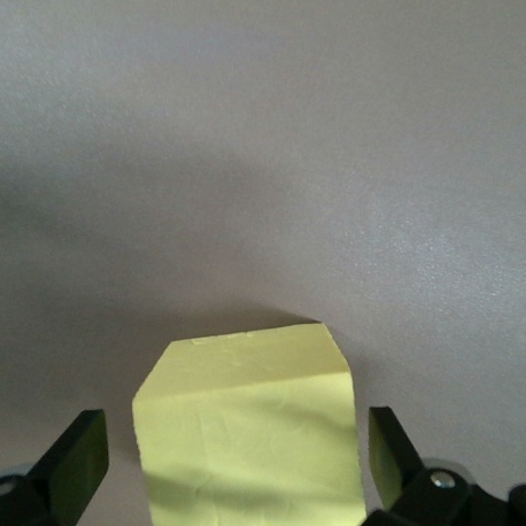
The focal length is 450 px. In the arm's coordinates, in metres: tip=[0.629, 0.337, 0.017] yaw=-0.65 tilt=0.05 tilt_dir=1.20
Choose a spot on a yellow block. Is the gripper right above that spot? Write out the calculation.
Yellow block: pixel (246, 431)
Spot straight below the gripper: (238, 413)
Offset right in the picture ≈ 0.005 m
Offset up in the picture ≈ 0.012 m (measured parallel to the ground, though from here the point appears below the landing spot)
Picture right, in the arm's axes = (cos(yaw), sin(yaw)) = (cos(-0.65), sin(-0.65)) = (0.796, -0.605)
Picture up, in the arm's axes = (-sin(yaw), cos(yaw)) = (0.605, 0.796)
Move = offset right * picture right + offset up * picture up = 0.005 * (0.796, -0.605) + 0.012 * (0.605, 0.796) = (0.011, 0.007) m
Target = tip + move = (0.629, 0.337) + (0.011, 0.007) = (0.640, 0.344) m
Length of the move = sqrt(0.011^2 + 0.007^2) = 0.013 m
Lined up (within 0.02 m)? 0.013 < 0.02, so yes
